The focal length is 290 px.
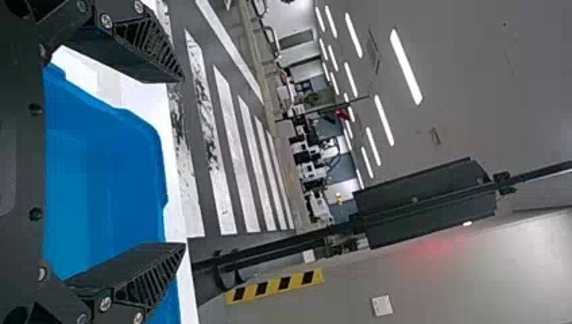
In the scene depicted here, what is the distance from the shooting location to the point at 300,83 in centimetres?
833.0

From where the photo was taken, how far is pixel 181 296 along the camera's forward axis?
1.686 feet

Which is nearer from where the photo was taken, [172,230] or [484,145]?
[172,230]

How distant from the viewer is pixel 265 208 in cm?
444.9

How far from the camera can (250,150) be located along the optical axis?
4575 mm

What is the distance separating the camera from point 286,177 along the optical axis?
24.668ft

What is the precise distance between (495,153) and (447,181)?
178.2 cm

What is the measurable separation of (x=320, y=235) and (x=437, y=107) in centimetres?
315.5

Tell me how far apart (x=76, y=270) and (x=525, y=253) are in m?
2.594

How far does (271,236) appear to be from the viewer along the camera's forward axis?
4.390m

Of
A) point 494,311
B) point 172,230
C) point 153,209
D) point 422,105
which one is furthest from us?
point 422,105

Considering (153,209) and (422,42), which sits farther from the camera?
(422,42)

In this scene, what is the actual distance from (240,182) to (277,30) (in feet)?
19.611

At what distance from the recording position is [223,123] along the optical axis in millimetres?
3610

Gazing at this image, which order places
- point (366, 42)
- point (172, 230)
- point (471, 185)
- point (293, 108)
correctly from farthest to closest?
point (293, 108) > point (366, 42) > point (471, 185) > point (172, 230)

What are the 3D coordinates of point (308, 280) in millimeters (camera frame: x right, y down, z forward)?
(138, 930, 2273)

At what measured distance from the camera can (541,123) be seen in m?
2.220

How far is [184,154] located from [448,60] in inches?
119.57

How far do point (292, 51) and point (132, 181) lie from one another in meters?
8.554

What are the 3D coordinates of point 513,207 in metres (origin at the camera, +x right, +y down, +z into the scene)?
(2.160, 0.452, 2.814)

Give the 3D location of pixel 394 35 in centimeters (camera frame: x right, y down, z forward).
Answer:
(164.8, -198.0, 461.6)

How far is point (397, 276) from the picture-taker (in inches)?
84.96
